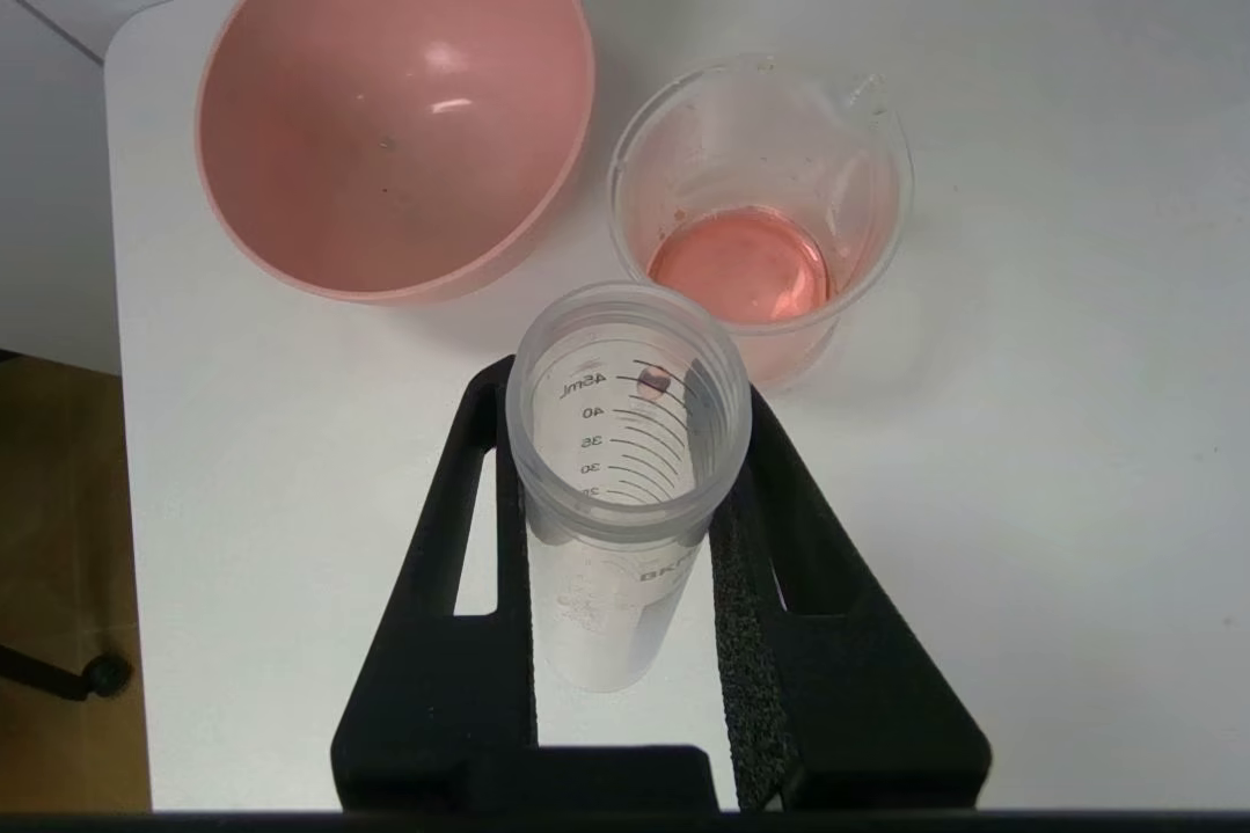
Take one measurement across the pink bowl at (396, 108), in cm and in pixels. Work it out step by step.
Real size ≈ 14.4 cm
Opposite edges: (198, 151), (579, 151)
Size in the image = 579 - 198 = 381 px
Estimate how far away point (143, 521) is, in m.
0.352
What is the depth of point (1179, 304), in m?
0.273
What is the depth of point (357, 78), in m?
0.319
